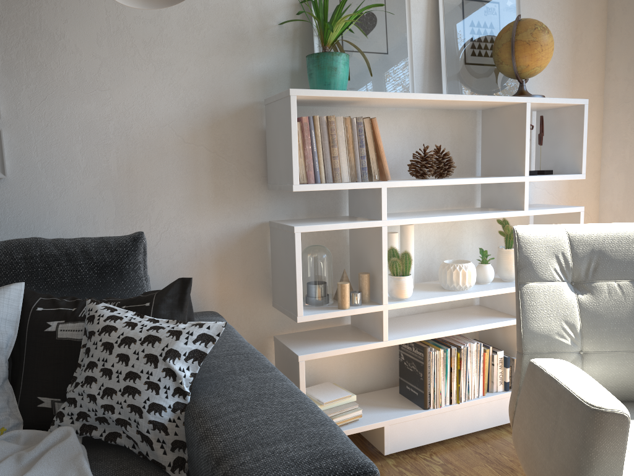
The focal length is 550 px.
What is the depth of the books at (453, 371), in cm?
203.1
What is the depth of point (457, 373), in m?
2.009
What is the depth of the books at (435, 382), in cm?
199.7
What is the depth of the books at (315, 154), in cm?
174.5
